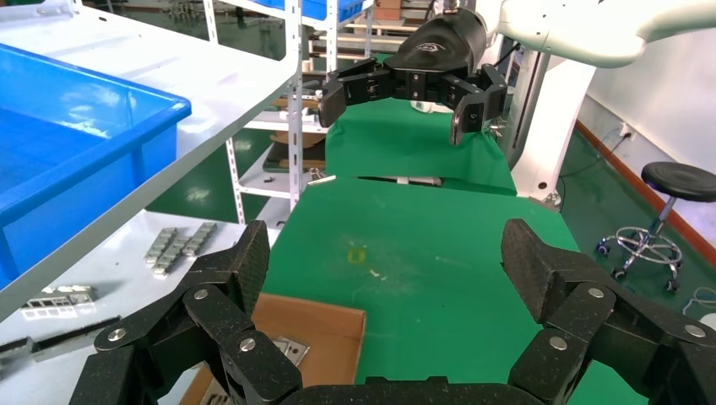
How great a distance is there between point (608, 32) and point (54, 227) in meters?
0.638

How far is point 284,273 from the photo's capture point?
2.093 feet

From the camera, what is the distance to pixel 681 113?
7.858 feet

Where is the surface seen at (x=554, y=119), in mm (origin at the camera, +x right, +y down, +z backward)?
(934, -420, -1746)

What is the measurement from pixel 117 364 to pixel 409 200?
790mm

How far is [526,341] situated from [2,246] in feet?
1.954

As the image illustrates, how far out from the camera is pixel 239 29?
185.30 inches

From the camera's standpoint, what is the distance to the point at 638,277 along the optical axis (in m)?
1.944

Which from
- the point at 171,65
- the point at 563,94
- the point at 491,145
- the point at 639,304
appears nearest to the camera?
the point at 639,304

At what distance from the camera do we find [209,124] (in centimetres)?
47.3

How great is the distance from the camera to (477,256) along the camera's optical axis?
698 mm

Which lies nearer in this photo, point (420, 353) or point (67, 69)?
point (67, 69)

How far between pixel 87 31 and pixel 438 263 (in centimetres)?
75.1

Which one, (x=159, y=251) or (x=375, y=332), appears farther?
(x=159, y=251)

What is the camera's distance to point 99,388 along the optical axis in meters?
0.077

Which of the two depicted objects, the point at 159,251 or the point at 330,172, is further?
the point at 330,172

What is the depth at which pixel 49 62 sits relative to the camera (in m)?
0.378

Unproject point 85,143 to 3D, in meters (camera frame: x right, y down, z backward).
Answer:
(-0.291, -0.068, -0.388)

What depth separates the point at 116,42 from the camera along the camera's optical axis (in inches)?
25.09

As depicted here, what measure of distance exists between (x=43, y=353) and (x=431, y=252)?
0.688 m

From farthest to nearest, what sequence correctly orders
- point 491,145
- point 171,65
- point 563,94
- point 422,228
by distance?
point 563,94, point 491,145, point 422,228, point 171,65

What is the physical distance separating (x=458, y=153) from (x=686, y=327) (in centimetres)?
133.3

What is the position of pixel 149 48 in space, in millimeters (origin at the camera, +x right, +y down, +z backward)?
(-375, -284, -651)
